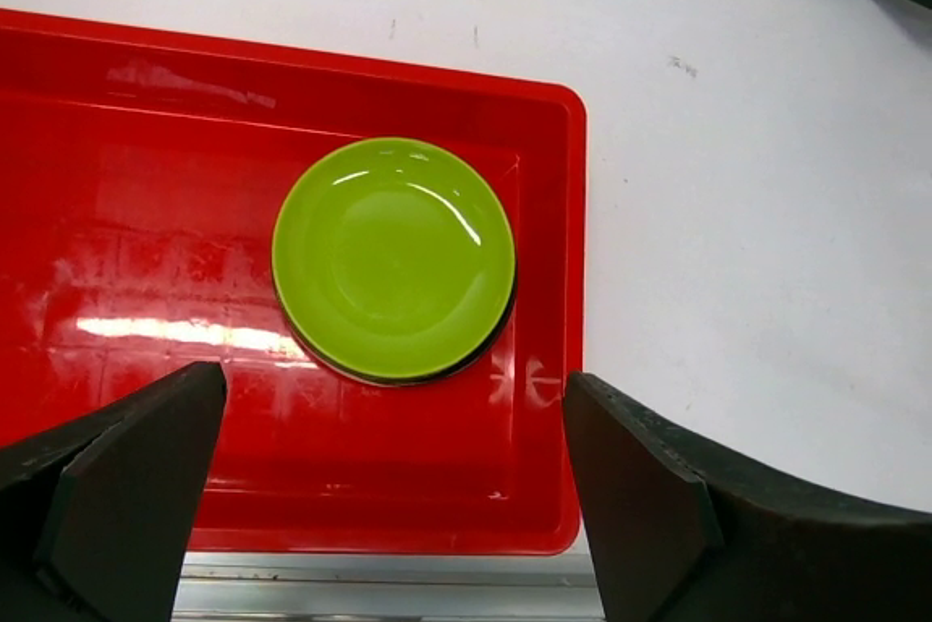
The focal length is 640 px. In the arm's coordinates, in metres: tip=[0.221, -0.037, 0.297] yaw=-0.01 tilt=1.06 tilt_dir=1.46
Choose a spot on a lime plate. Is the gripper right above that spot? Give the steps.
Lime plate: pixel (393, 245)
Spot straight below the gripper: (329, 401)
Error right in the image ≈ 0.036 m
Error up in the image ≈ 0.099 m
Image right, in the arm's axes = (cos(yaw), sin(yaw)) = (cos(-0.01), sin(-0.01)) = (1.000, -0.010)
Image up, in the arm's axes = (-sin(yaw), cos(yaw)) = (0.010, 1.000)
Move = error right × image right + error up × image up = 0.036 × (1.000, -0.010) + 0.099 × (0.010, 1.000) = (0.037, 0.099) m
Target = tip + move = (0.221, -0.037) + (0.037, 0.099) = (0.258, 0.062) m
Distance to move = √(0.037² + 0.099²) = 0.106 m
Lined up (within 0.02 m)? 0.106 ≥ 0.02, so no
